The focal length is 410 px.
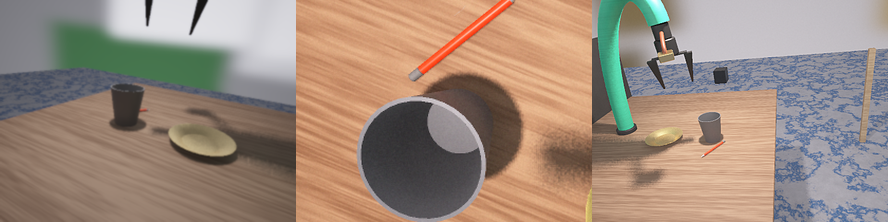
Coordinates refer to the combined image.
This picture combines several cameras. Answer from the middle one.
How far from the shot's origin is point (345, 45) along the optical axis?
1.326 ft

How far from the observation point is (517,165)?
382mm

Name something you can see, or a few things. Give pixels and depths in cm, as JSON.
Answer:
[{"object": "pen", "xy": [463, 36], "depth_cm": 36.0}, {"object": "cup", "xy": [426, 153], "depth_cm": 37.7}]

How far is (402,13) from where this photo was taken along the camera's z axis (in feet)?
1.248

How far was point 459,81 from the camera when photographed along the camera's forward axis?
1.247 feet

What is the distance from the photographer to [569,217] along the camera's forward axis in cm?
37.9
